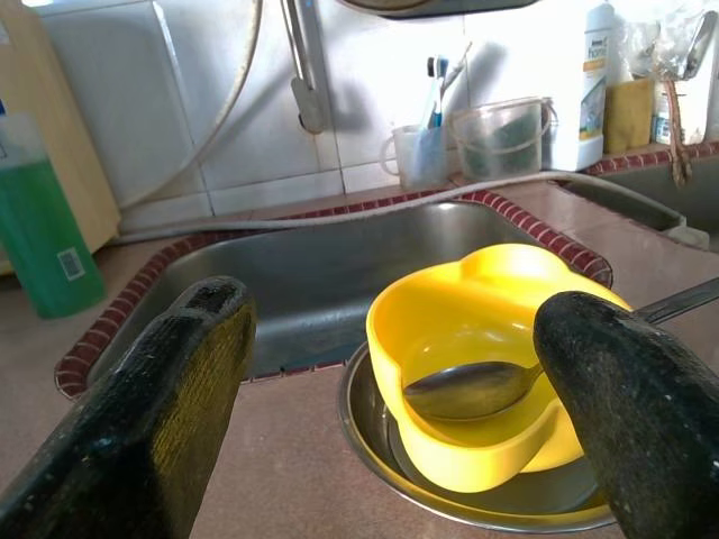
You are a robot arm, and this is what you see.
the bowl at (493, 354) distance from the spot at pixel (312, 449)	0.103 m.
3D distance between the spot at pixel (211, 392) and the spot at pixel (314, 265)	0.526 m.
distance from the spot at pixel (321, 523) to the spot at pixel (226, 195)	0.534 m.
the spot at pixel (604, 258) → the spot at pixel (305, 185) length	0.422 m.
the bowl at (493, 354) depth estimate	0.227 m.
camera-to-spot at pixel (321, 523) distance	0.190 m.
